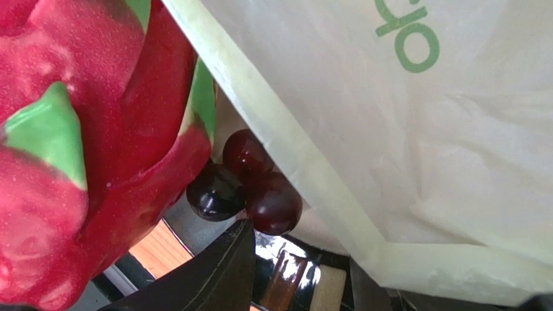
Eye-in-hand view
From the lens, the dragon fruit at pixel (x=12, y=124) is about 10.1 centimetres away.
The distance between the lens and the bag at pixel (x=500, y=95) is 13.0 centimetres.
From the viewpoint of this photo, the surface at (x=154, y=138) is 12.0 centimetres away.
Relative to the camera, the surface at (x=514, y=152) sits at a depth of 13.0 centimetres.
Between the surface at (x=287, y=243) and the surface at (x=154, y=73), the nearer to the camera turns out to be the surface at (x=154, y=73).
Seen from the camera, the surface at (x=524, y=146) lies at a depth of 12.9 centimetres.
Comparing the surface at (x=142, y=87) with the surface at (x=248, y=205), the nearer to the camera is the surface at (x=142, y=87).
The vector from the bag at pixel (x=500, y=95) to the dragon fruit at pixel (x=12, y=124) has a length of 13.4 centimetres.
